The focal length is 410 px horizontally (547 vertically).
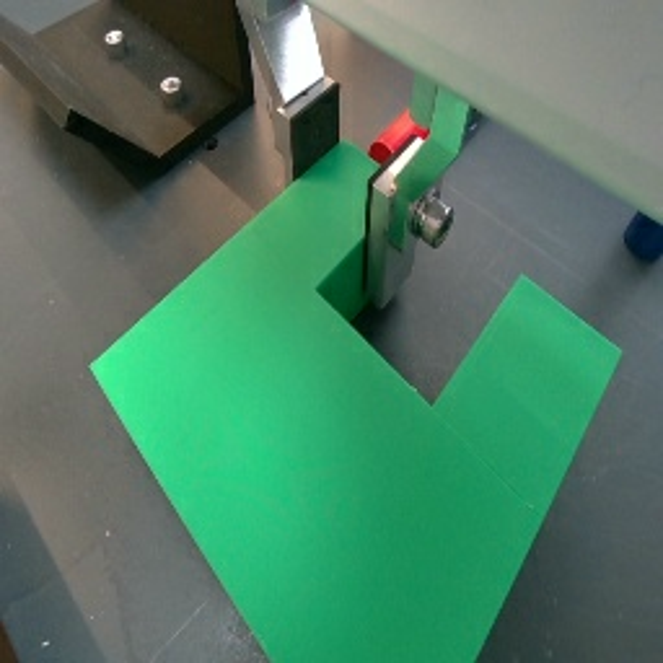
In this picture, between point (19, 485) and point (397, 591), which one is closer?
point (397, 591)

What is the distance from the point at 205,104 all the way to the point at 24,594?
163mm

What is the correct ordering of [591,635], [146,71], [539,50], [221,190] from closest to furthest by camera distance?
[539,50]
[591,635]
[221,190]
[146,71]

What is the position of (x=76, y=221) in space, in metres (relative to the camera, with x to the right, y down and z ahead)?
(-0.105, -0.035, 0.169)

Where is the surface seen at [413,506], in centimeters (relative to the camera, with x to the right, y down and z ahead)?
(2.0, 2.9, 9.0)

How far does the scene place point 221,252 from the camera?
0.406 feet

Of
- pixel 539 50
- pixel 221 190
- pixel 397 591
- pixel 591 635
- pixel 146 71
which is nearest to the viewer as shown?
pixel 539 50

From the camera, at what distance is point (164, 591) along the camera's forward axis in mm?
109

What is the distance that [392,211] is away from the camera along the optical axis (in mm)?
113

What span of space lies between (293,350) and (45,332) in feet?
0.327

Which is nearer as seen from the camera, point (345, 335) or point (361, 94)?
point (345, 335)

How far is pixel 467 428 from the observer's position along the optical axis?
0.323 feet

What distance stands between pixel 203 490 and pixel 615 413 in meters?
0.130

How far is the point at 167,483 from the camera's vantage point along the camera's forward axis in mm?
93

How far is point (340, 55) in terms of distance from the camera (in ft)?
0.739

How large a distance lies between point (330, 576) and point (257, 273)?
0.217 ft

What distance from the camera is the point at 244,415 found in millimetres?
100

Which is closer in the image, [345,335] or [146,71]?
[345,335]

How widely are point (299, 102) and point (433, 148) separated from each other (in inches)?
1.77

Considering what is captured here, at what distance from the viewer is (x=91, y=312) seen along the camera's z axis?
0.149m

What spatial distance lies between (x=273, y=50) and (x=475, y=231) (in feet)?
0.318

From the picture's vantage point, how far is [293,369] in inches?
4.18

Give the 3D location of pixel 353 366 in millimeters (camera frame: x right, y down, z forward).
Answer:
(8, 7, 106)
